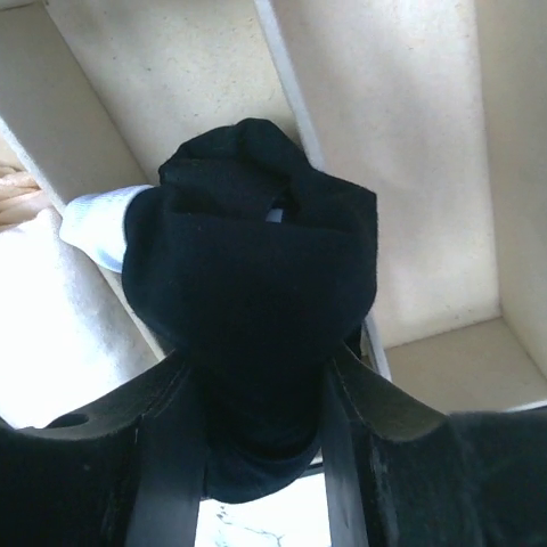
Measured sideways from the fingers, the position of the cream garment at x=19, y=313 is 6 cm to the left.
